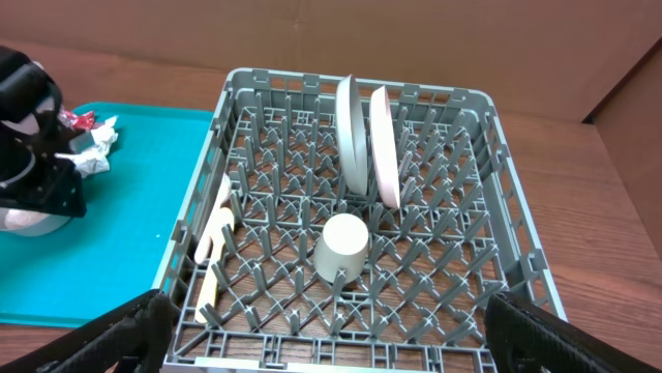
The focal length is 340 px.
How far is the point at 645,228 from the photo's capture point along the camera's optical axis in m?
0.604

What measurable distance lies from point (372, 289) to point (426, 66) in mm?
477

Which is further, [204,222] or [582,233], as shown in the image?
[582,233]

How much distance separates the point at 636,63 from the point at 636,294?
43.7 centimetres

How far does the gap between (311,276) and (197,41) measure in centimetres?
56.8

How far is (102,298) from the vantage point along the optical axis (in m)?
0.463

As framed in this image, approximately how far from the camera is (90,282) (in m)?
0.475

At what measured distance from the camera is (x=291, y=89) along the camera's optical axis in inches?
25.44

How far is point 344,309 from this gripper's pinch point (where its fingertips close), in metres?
0.407

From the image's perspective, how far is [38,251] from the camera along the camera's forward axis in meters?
0.496

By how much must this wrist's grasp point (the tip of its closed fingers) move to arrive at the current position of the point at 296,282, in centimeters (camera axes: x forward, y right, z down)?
(37.3, -4.4, 10.0)

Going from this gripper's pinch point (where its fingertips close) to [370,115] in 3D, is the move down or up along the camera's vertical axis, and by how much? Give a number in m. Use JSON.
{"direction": "up", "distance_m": 0.126}

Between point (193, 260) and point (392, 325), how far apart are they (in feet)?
0.970

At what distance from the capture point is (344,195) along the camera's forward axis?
575 mm

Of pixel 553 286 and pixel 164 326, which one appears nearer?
pixel 164 326

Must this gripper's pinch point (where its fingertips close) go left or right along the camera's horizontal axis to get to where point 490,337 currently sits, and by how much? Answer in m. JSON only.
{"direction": "right", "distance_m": 0.046}

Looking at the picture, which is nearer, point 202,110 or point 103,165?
point 103,165

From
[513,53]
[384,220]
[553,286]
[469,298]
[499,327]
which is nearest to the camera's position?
[499,327]

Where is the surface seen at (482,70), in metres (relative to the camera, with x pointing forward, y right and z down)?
(0.691, 0.320, -0.236)

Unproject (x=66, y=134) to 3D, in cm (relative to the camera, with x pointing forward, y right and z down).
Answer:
(45.4, -35.7, -7.0)

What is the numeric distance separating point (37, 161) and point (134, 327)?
0.465 m

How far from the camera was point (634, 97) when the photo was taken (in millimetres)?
664

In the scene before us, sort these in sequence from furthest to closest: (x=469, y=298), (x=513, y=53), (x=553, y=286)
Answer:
(x=513, y=53) → (x=469, y=298) → (x=553, y=286)

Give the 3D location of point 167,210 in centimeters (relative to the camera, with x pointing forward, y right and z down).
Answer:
(54.9, -26.4, 4.2)

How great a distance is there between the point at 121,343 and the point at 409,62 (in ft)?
2.365

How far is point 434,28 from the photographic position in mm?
634

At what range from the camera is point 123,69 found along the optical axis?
75.1 cm
